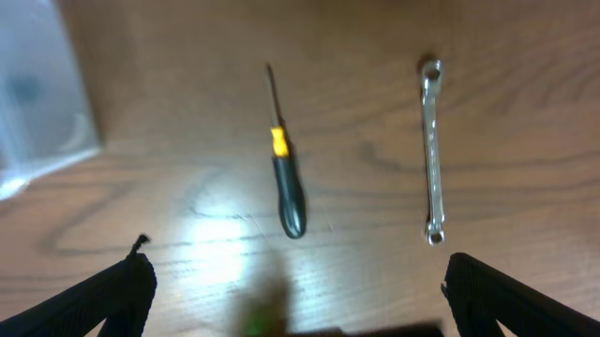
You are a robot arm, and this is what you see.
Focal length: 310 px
Gripper pointing at the black handle at pixel (292, 205) with under 3 centimeters of offset from its axis?
[A] No
[B] Yes
A
